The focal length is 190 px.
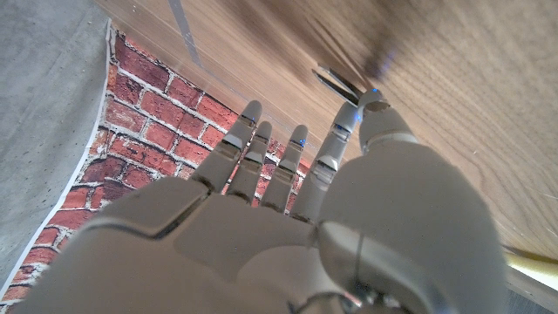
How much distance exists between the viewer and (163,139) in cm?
59.7

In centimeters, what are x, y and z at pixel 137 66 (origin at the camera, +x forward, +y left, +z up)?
(53.7, 40.2, 24.9)

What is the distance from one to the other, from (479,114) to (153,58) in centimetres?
69.6

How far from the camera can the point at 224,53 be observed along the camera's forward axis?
0.239 m

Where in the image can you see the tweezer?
(343, 83)

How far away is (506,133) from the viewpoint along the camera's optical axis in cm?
11.2

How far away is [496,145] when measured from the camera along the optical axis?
124mm

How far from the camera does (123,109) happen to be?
54.8 centimetres

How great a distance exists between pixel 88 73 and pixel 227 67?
410 millimetres

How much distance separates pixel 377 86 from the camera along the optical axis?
13.7 cm

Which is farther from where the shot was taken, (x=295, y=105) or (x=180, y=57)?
(x=180, y=57)

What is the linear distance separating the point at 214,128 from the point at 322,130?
0.446 m

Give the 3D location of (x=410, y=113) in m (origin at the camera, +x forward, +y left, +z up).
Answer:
(0.144, -0.095, 0.034)

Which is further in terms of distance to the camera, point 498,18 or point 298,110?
point 298,110

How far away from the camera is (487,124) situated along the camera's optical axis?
113mm

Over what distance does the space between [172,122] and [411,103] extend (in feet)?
2.085

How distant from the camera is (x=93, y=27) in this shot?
39.8 centimetres

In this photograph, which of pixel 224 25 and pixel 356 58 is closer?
pixel 356 58
